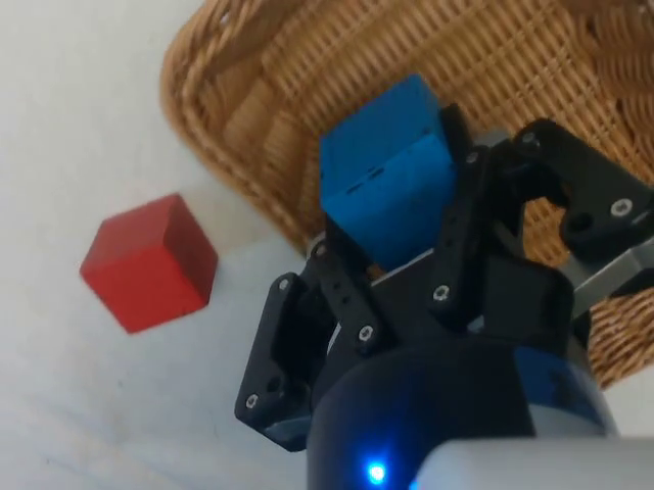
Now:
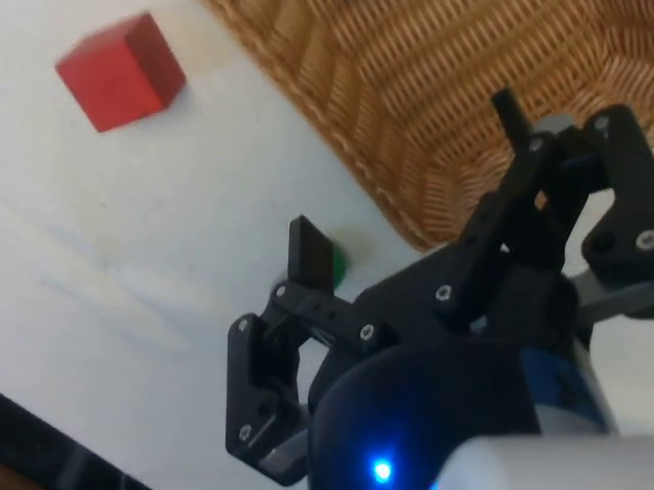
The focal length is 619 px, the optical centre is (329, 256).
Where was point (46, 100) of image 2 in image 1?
[55, 286]
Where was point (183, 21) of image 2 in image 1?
[217, 203]
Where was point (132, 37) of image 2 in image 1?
[169, 233]
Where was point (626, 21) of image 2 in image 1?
out of view
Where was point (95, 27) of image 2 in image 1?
[116, 213]
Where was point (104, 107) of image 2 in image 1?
[137, 310]
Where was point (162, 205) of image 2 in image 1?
[186, 377]
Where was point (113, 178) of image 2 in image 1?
[131, 355]
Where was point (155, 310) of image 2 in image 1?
[173, 478]
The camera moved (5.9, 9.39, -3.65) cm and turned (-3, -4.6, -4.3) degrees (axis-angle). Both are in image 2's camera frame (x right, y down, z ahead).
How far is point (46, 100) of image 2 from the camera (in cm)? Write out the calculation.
In image 1: (55, 286)
Lens distortion: small
With the camera's turn undone = (55, 286) rotated by (3, 4.6, 4.3) degrees = (112, 235)
Shift in y = 235 - 100 = 135 px
Pixels from centre = 235 - 256 = -21 px
Depth = (focal length × move down - pixels from centre × move ahead) / shift = (619 × 9.39 - (-21) × (-3.65)) / 135 = (5812.41 - 76.65) / 135 = 5735.76 / 135 = 42.5 cm
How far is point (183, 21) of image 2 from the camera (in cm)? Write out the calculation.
In image 1: (217, 203)
Lens distortion: small
With the camera's turn undone = (217, 203) rotated by (3, 4.6, 4.3) degrees = (273, 165)
Shift in y = 165 - 21 = 144 px
Pixels from centre = 165 - 256 = -91 px
Depth = (focal length × move down - pixels from centre × move ahead) / shift = (619 × 9.39 - (-91) × (-3.65)) / 144 = (5812.41 - 332.15) / 144 = 5480.26 / 144 = 38.1 cm
